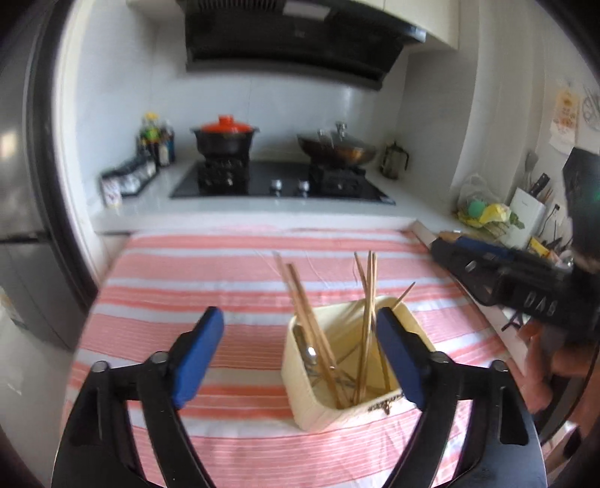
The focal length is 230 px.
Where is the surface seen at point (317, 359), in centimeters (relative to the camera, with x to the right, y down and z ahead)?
(2.4, 13.2, 25.2)

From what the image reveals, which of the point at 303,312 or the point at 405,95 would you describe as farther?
the point at 405,95

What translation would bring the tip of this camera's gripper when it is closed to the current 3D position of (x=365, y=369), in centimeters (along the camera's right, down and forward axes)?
(8.6, 12.0, 12.8)

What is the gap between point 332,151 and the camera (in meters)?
0.707

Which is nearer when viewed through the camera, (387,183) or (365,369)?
(365,369)

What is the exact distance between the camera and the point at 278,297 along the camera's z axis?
428 millimetres

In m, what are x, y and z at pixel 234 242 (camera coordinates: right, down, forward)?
(-0.153, -0.015, 0.547)

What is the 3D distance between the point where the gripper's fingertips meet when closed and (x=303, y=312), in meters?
0.132

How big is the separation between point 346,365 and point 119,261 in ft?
1.715

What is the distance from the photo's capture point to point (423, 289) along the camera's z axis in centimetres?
48.5

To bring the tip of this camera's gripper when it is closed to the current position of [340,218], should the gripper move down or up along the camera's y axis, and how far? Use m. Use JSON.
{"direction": "up", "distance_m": 0.119}

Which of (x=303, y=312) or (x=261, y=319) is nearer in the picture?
(x=303, y=312)

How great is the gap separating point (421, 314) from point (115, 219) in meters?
0.798

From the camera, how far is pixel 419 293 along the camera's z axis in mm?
471

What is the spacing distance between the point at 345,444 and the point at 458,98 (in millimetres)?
1100

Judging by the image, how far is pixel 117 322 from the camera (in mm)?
305

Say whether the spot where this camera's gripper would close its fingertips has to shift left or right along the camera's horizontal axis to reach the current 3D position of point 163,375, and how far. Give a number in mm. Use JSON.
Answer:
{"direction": "left", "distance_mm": 49}

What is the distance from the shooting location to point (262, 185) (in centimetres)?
73.6

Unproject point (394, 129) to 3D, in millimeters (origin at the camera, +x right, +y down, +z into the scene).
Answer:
(519, -640, 1053)

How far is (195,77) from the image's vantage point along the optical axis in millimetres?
748

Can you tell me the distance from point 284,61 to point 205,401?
3.560ft

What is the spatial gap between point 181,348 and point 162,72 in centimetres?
117.1

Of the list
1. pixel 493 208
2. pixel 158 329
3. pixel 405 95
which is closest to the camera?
pixel 158 329

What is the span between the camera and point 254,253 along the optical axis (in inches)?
20.58

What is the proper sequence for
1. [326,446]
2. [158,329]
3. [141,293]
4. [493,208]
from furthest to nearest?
[493,208] → [141,293] → [158,329] → [326,446]

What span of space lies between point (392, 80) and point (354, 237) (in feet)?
3.071

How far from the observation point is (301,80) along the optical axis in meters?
0.857
